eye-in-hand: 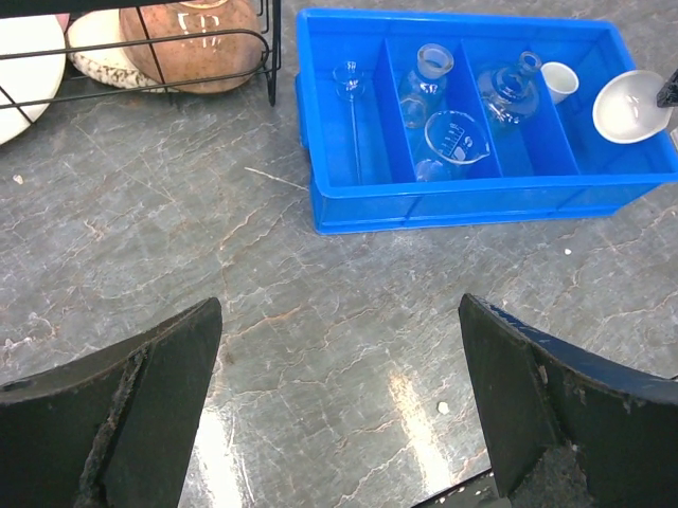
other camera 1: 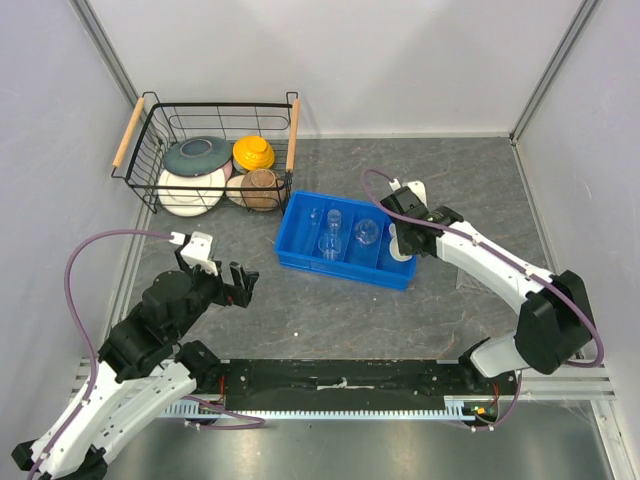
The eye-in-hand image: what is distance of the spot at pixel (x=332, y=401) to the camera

about 345 mm

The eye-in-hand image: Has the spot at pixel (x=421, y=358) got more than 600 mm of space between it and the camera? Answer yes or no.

no

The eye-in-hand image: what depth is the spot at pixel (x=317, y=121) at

about 339 mm

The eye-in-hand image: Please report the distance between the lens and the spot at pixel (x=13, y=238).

about 351 mm

